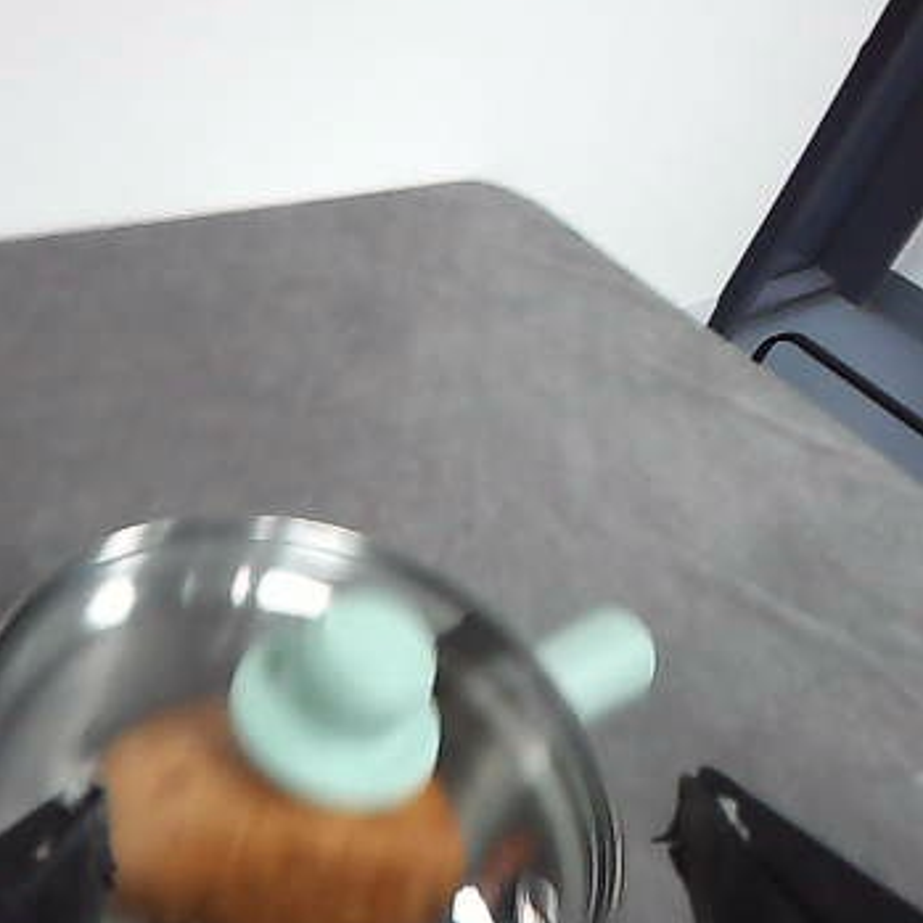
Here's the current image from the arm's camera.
From the wrist camera, does the potato located at (273, 855) show up left or right of the gripper?

left

What depth would a depth sensor at the camera report for the potato located at (273, 855) (cm)? Leave out the unit.

27.0

Robot, how far up or down in your own frame do you need to shift to line up with the potato located at (273, 855) (cm)?

down: 9.3

